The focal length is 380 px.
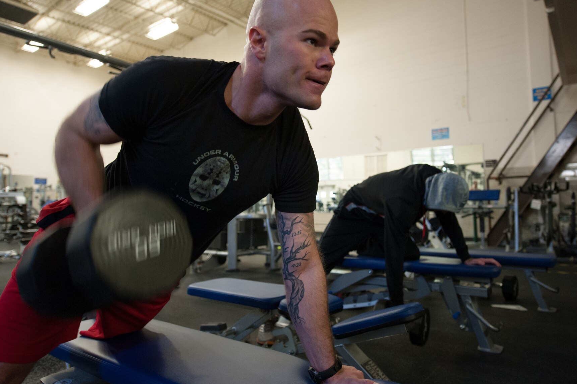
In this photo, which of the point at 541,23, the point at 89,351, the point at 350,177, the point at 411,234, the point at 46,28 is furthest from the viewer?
the point at 46,28

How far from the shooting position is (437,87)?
22.5 feet

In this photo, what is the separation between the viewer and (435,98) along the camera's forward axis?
22.5 feet

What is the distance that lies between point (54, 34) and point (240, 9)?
18.0 feet

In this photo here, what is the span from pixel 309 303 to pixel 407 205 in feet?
4.50

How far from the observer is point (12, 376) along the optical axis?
937 mm

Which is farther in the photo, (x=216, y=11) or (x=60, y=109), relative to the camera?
(x=60, y=109)

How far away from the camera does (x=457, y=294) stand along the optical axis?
2246 mm

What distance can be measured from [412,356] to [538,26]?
624 cm

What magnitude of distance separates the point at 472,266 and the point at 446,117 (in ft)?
17.0

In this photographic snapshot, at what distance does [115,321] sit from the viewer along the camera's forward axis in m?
1.19

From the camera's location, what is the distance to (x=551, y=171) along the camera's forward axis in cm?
574

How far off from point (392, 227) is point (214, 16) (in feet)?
29.6

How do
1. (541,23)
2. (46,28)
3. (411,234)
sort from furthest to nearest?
(46,28)
(541,23)
(411,234)

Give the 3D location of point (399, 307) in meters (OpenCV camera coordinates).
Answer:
(0.37, 0.39, 1.26)

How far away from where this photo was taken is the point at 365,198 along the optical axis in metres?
2.57

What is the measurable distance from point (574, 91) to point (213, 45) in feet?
28.5

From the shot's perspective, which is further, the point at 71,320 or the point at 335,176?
the point at 335,176

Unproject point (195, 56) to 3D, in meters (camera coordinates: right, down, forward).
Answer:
(-2.65, -3.92, 10.90)

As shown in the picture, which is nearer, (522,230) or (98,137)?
(98,137)

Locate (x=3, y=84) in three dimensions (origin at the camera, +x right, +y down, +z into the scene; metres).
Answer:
(-7.60, -2.88, 10.40)

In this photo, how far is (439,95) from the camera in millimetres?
6822

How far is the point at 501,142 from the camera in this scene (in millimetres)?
6234
